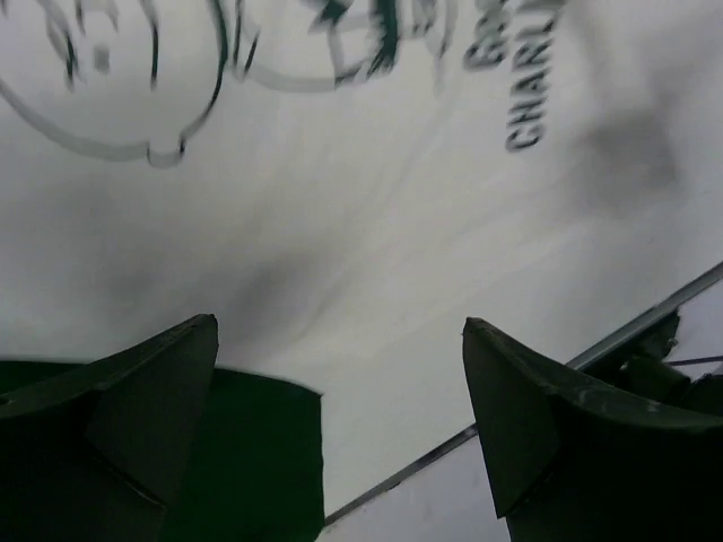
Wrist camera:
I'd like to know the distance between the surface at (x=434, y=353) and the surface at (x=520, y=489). 25.8 cm.
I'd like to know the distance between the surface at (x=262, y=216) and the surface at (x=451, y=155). 12.4 cm.
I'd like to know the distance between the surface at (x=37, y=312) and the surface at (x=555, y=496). 21.8 cm.
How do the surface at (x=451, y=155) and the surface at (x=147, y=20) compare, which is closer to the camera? The surface at (x=147, y=20).
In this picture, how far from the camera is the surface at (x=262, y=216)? 23.1 cm.
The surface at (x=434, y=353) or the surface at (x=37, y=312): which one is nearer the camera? The surface at (x=37, y=312).
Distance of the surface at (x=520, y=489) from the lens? 9.6 cm.
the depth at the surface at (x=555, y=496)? 7.9 cm.
